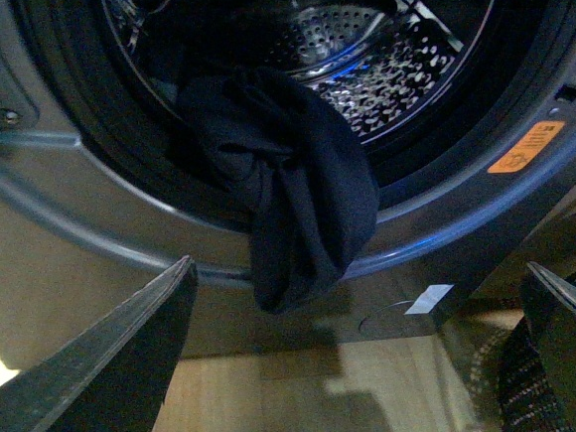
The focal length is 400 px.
Compared to the clothes at [297, 185], does the washing machine at [89, 204] lie to the left or the right in this wrist-camera image?
Answer: left
Picture the gripper moving 8 cm forward the way it points: would its fingertips end up past the washing machine at [89, 204]?
Answer: Nope
If the gripper travels 37 cm the way it's pointing, do its fingertips stop short of the point level with the clothes at [297, 185]?
Answer: Nope
